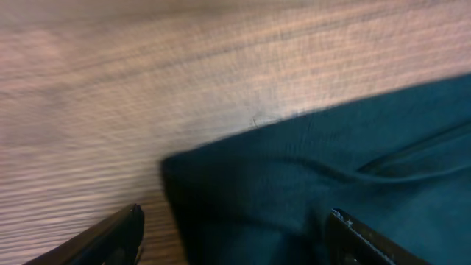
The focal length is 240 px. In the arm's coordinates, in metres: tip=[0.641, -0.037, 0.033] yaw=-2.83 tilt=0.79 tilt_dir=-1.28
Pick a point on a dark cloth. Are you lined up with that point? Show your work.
Dark cloth: pixel (369, 157)
Where the gripper would land if it went straight down: (232, 217)
Offset right in the image ≈ 0.077 m
Offset up in the image ≈ 0.033 m
Image right, in the arm's axes = (cos(yaw), sin(yaw)) = (cos(-2.83), sin(-2.83)) = (-0.952, -0.307)
Image up, in the arm's axes = (-sin(yaw), cos(yaw)) = (0.307, -0.952)
Move = offset right * image right + offset up * image up = 0.077 * (-0.952, -0.307) + 0.033 * (0.307, -0.952) = (-0.063, -0.055) m
New position = tip + move = (0.641, -0.037) + (-0.063, -0.055) = (0.578, -0.092) m
Length of the move = sqrt((-0.063)^2 + (-0.055)^2) = 0.084 m
Lined up (within 0.02 m)? 0.084 >= 0.02, so no
